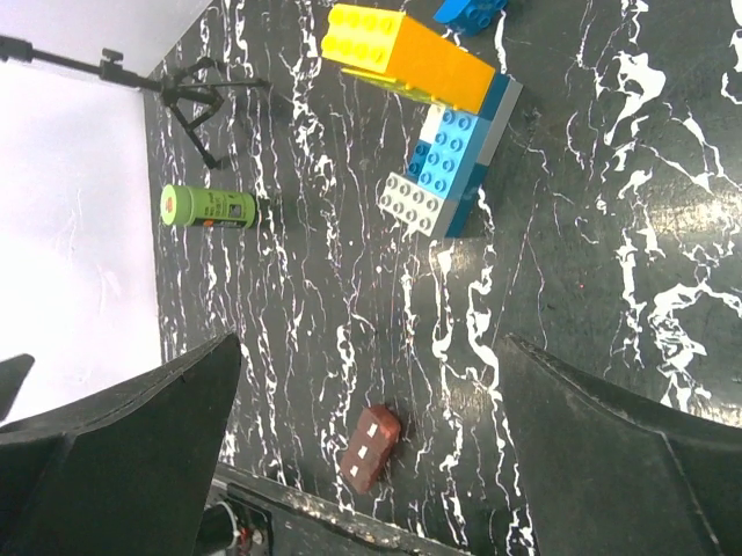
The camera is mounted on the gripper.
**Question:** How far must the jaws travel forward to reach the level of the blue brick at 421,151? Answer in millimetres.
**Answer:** Approximately 251 millimetres.

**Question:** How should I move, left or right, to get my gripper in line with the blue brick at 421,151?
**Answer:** Right.

